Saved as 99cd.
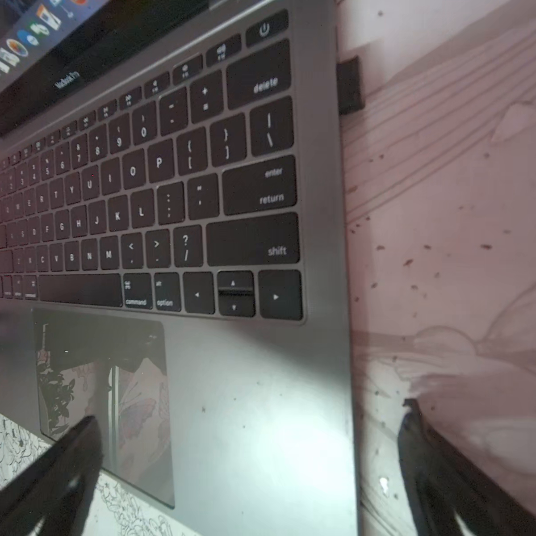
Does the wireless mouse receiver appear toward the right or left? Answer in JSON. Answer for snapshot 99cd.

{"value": "right"}

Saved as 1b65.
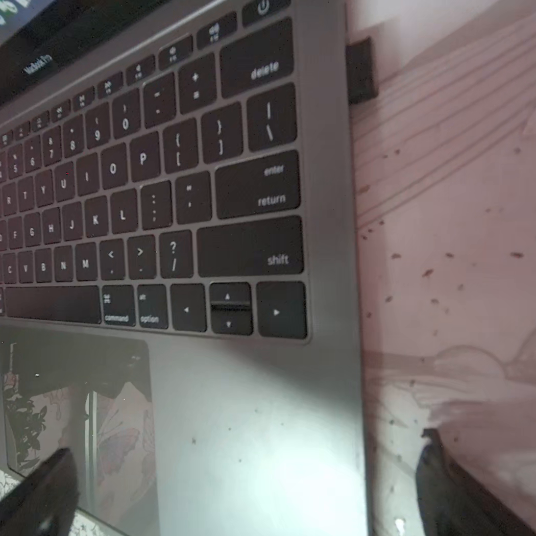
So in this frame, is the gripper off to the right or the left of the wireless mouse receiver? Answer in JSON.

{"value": "left"}

